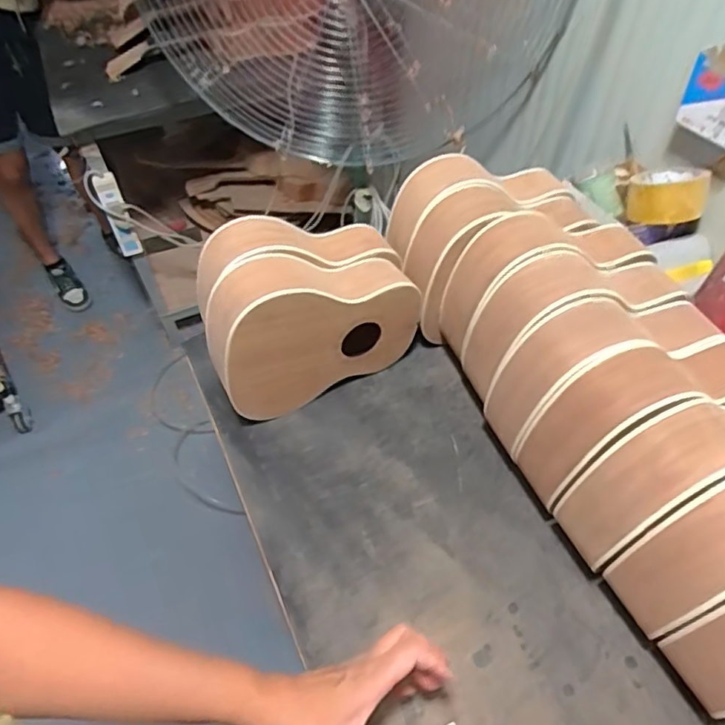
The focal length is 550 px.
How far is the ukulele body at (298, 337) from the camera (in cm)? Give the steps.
Endpoints: (202, 318), (420, 318)
Real size ≈ 27.5 cm
Size in the image = 420 − 202 = 218 px
Depth = focal length × real size / size in the image = 550 × 27.5 / 218 = 69.4 cm
